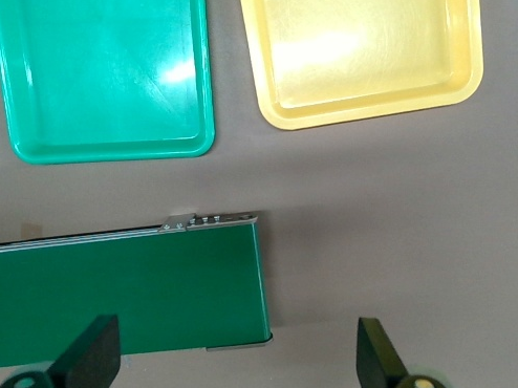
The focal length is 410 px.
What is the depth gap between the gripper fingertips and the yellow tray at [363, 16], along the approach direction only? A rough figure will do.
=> Roughly 35 centimeters
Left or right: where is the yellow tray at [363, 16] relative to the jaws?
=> Right
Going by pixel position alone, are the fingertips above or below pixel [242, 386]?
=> Above
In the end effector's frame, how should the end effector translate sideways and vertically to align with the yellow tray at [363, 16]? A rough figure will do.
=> 13 centimeters to the right; 22 centimeters up
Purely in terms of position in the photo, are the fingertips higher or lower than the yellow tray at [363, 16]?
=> Lower
